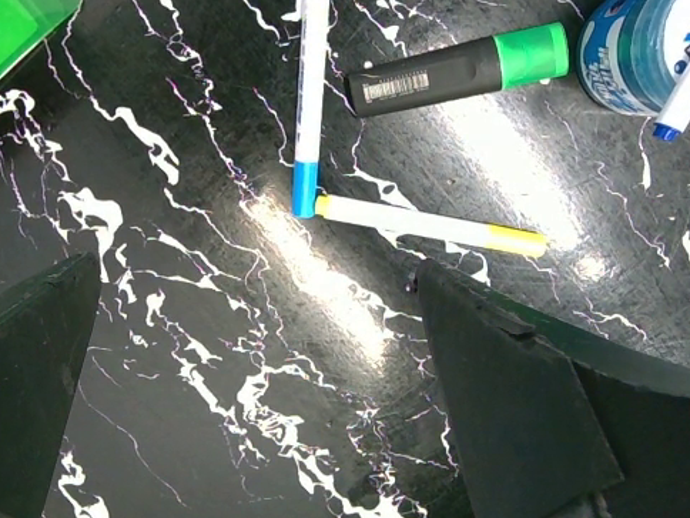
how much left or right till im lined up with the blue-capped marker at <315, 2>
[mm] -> right by 26
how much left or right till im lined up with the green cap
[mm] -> right by 132
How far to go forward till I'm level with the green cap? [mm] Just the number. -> 145
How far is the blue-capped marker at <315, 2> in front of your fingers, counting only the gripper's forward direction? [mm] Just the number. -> 176
